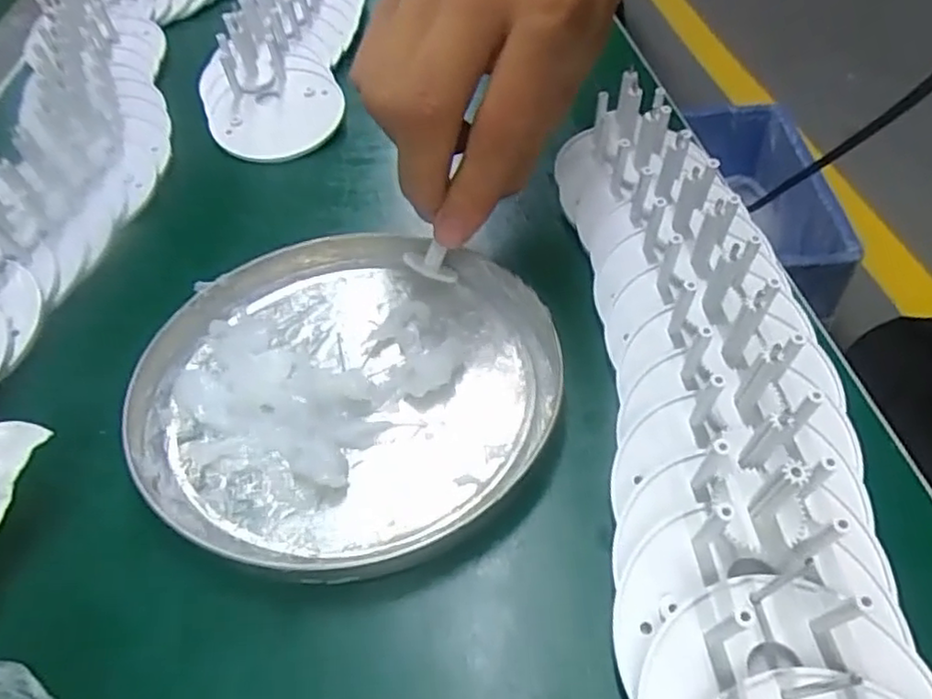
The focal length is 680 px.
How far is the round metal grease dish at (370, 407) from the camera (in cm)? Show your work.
Endpoints: (122, 407), (561, 407)
Real size ≈ 13.6 cm
Size in pixels = 561 − 122 = 439 px
Distance = focal length × real size / size in pixels = 680 × 13.6 / 439 = 21.1 cm
